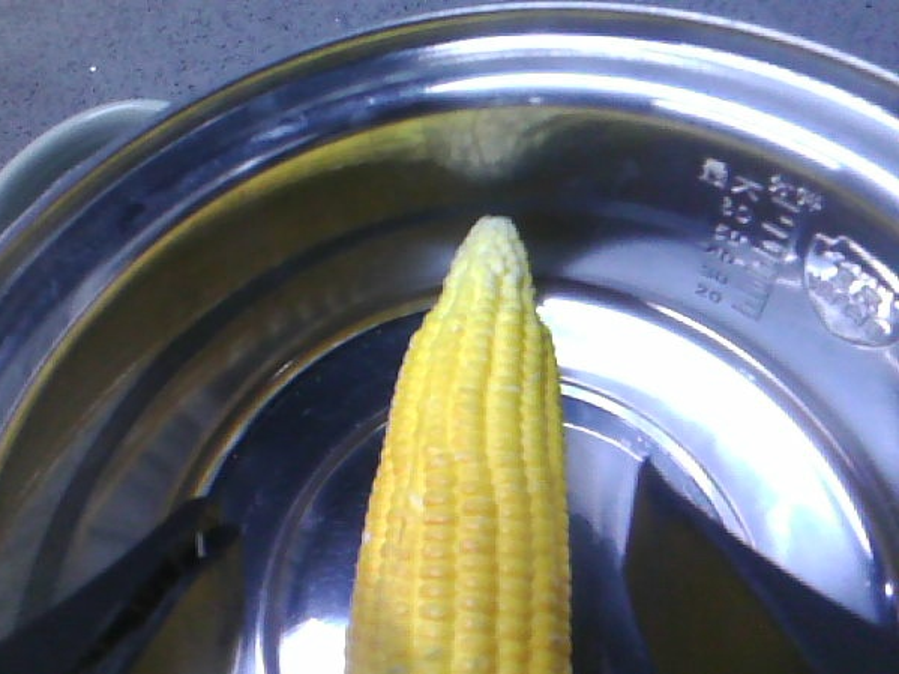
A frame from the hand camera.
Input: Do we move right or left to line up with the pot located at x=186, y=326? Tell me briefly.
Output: Left, judging by the image.
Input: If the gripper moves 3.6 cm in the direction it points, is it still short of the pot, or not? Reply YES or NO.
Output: YES
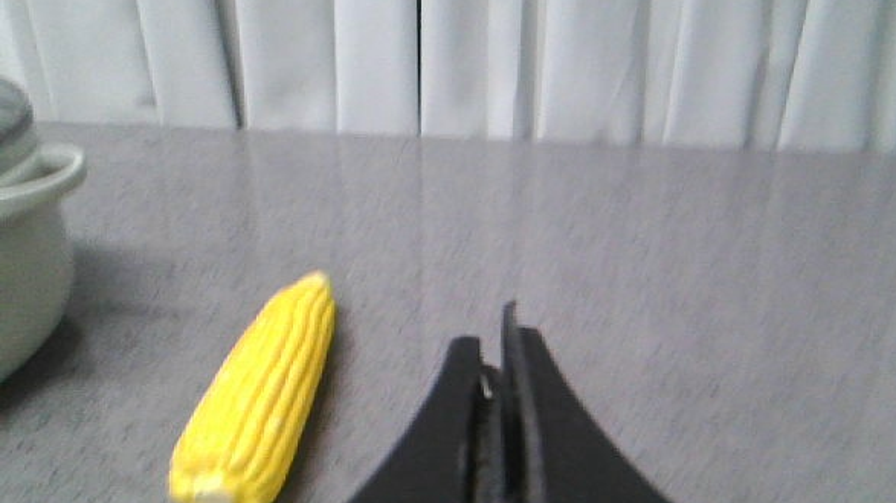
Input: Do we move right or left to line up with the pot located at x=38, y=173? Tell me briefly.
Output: Left, judging by the image.
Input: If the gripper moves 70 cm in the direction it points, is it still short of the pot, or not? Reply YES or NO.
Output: NO
